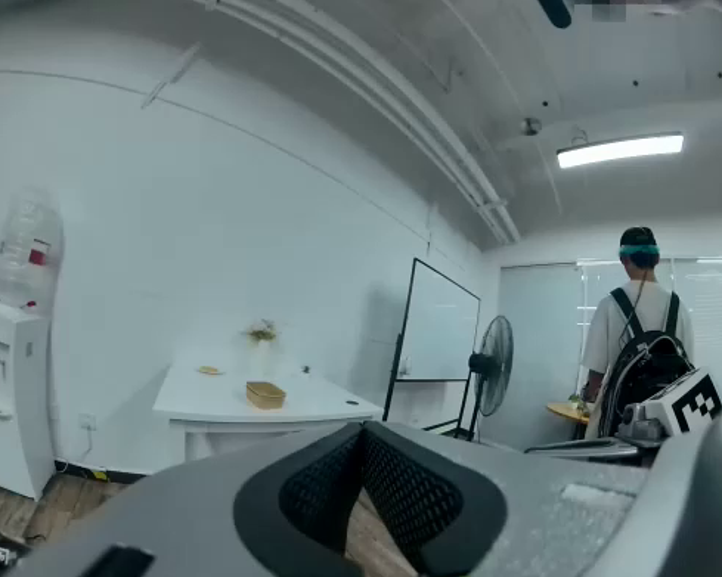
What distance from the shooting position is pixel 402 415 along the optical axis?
6.517ft

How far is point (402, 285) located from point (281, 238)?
3.804ft

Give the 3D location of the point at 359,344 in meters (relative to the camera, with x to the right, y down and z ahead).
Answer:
(-0.012, 0.436, 1.694)

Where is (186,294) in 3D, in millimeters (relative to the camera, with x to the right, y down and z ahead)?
(-912, 16, 1002)

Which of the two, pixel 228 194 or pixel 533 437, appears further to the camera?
pixel 533 437

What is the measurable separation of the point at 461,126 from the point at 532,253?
1.95 metres

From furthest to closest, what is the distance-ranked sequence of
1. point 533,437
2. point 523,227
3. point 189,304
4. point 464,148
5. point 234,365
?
point 523,227, point 533,437, point 464,148, point 234,365, point 189,304

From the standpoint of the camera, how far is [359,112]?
6.169 ft

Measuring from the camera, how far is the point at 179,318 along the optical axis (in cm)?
96.7

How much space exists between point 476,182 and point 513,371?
2.39 m

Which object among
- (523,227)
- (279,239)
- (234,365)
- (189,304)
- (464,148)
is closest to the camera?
(189,304)

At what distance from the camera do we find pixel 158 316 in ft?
2.96

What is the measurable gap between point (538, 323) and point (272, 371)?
3.07m

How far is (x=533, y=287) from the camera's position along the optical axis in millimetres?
2590

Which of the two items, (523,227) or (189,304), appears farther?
(523,227)

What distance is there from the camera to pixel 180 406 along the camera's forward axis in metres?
0.53

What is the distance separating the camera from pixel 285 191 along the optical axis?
1.40m

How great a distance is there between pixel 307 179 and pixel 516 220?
3.18 m

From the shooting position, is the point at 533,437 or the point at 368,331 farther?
the point at 533,437

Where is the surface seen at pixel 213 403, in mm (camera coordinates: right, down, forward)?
(-512, 388, 629)

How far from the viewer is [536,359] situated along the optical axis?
7.531 ft

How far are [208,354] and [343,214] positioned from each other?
1.31 metres

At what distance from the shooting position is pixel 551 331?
2.26 m
